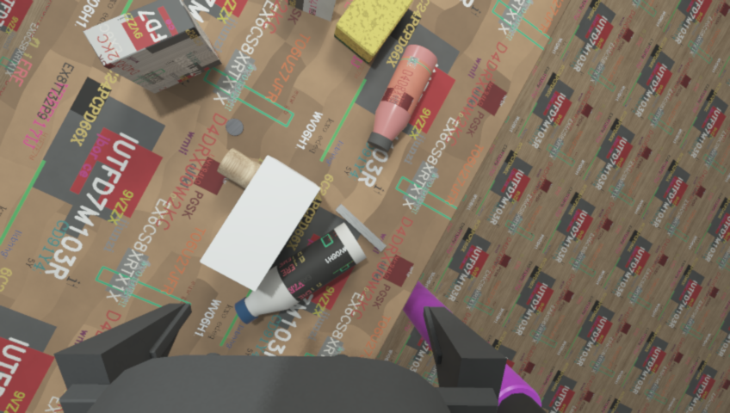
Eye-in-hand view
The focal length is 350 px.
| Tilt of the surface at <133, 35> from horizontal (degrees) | 0 |
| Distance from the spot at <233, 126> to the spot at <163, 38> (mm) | 130 |
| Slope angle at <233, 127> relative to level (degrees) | 0 |
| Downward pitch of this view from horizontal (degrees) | 78 |
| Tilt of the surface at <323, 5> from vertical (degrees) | 15 |
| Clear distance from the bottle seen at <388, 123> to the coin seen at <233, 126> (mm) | 153 |
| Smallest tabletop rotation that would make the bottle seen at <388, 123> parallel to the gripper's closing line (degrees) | 65 |
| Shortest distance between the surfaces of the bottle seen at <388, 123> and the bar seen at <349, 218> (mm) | 86 |
